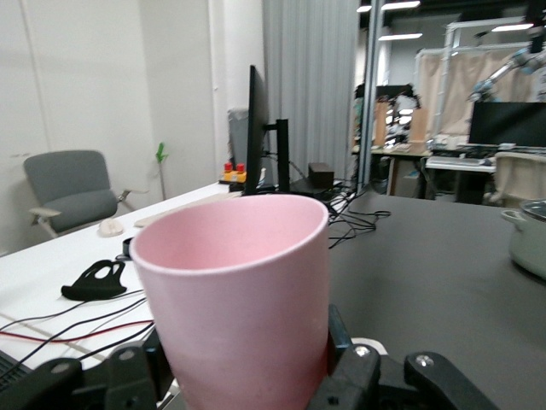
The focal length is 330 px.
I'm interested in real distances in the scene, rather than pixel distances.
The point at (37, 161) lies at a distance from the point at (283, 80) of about 1.78m.
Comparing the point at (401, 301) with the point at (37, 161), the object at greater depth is the point at (37, 161).
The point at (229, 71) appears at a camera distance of 2.26m.
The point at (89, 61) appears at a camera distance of 2.11m.
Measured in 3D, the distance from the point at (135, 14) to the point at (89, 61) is 0.56m.
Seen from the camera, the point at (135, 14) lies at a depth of 2.37m.
